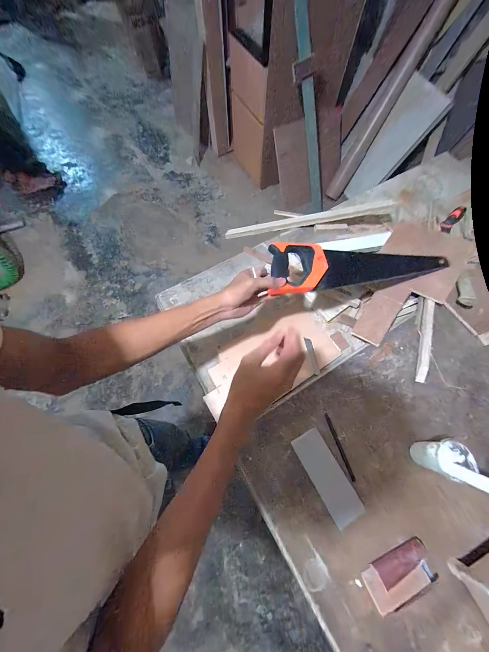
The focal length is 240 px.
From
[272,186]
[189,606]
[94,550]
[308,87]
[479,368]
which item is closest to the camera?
[94,550]

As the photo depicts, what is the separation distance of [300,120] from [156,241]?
125.4 cm

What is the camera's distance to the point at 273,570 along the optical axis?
1.099m

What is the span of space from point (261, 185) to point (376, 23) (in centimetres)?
104.3

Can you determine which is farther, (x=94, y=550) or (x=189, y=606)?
(x=189, y=606)

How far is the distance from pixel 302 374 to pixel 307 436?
15.0cm

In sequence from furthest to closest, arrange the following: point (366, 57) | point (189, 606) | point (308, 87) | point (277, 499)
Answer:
point (366, 57) > point (308, 87) > point (189, 606) > point (277, 499)

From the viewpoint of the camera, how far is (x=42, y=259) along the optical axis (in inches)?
67.63

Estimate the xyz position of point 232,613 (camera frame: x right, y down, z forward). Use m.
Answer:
(-0.054, 1.259, 1.050)

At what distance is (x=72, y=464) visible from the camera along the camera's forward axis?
14.05 inches

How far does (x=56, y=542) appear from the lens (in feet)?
1.029

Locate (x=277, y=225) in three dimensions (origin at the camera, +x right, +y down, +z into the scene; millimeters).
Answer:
(112, -342, 814)

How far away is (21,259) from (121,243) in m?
0.666

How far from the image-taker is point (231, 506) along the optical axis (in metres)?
0.469

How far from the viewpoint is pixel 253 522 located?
115.1 cm

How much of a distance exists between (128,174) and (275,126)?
1303 millimetres

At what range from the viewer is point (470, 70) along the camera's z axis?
1343 mm

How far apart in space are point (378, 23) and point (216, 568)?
9.545 feet

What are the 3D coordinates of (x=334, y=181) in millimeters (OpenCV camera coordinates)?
(697, -1120, 1854)

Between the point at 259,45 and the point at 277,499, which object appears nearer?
the point at 277,499

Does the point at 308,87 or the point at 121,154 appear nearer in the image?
the point at 308,87

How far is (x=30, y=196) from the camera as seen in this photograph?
1964 mm

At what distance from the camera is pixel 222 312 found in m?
0.441
